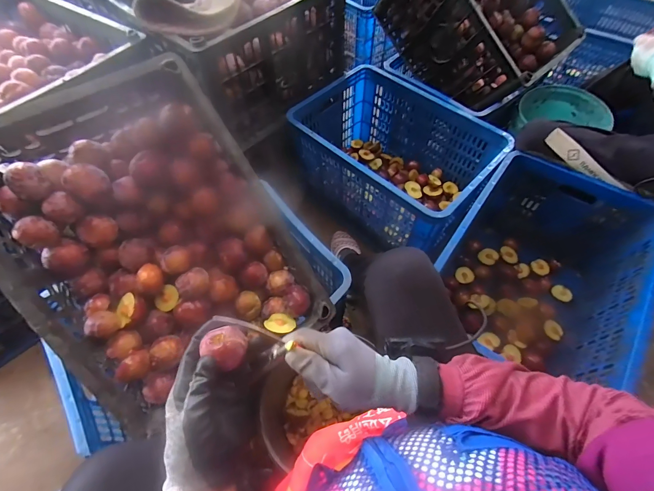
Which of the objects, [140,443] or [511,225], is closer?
[140,443]

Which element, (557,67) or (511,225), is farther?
(557,67)

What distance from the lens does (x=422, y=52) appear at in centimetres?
101.4

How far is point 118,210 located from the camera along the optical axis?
1.771 feet

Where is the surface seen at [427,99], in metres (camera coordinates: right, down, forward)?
(0.299, -0.436, 0.961)

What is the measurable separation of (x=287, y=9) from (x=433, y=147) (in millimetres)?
602

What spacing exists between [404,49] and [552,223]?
2.331 ft

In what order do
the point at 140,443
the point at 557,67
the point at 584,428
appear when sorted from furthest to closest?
1. the point at 557,67
2. the point at 140,443
3. the point at 584,428

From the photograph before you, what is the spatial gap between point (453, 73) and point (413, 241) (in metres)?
0.530

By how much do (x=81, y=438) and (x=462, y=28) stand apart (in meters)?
1.223

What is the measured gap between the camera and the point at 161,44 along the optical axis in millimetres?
720

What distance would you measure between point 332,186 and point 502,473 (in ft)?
2.771

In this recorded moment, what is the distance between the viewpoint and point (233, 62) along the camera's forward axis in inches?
28.28

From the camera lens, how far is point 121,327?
0.522 m

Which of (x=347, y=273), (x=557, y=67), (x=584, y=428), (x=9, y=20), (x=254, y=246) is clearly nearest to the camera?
(x=584, y=428)

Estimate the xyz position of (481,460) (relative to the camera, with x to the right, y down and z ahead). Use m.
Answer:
(0.122, 0.169, 0.254)

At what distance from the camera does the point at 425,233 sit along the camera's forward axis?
80.4 cm

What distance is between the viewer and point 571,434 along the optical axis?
29.5cm

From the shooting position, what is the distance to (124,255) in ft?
1.800

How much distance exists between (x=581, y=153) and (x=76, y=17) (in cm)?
119.4

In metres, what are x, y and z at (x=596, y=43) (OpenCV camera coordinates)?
(0.914, -0.686, 1.093)

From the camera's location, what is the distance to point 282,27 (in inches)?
30.00

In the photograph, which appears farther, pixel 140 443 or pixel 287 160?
pixel 287 160
